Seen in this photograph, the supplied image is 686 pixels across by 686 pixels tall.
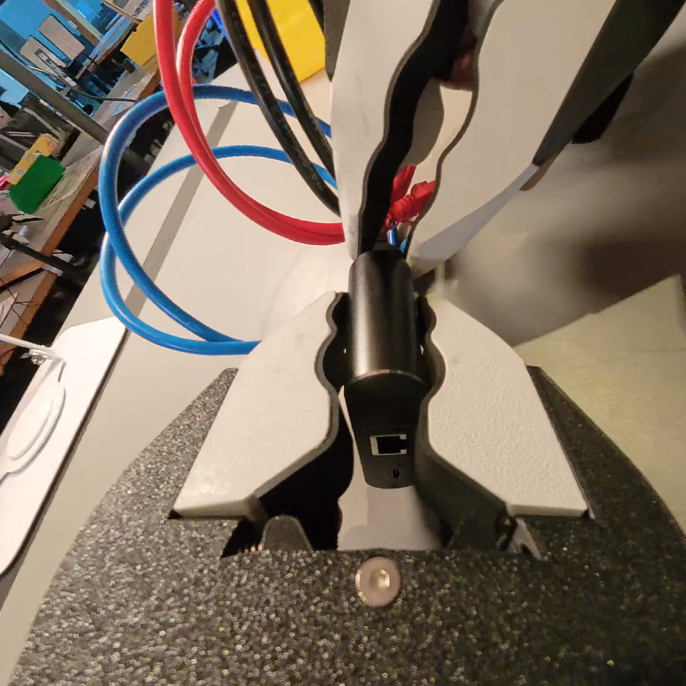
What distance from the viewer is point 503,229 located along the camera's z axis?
0.175 metres

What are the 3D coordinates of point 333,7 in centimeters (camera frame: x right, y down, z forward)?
(-0.2, -9.7, 10.4)

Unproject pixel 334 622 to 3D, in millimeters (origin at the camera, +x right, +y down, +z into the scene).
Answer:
(0, 34, 48)

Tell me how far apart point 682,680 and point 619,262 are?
142mm

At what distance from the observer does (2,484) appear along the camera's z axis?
15.15 inches

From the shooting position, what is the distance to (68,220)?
1.494 metres

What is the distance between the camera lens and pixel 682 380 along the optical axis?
4.36 inches

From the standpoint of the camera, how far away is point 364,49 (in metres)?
0.103

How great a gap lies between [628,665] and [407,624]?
26 mm

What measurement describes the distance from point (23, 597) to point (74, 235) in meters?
1.651

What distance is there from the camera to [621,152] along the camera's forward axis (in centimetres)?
15.3

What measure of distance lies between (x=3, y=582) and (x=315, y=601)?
386mm

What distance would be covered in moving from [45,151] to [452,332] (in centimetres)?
239.2

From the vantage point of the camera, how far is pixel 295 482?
0.227 ft

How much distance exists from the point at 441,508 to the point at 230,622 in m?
0.041

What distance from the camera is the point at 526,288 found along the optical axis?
6.14 inches

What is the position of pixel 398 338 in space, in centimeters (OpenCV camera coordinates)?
(1.6, -0.2, 9.9)

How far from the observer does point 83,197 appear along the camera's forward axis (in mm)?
1533
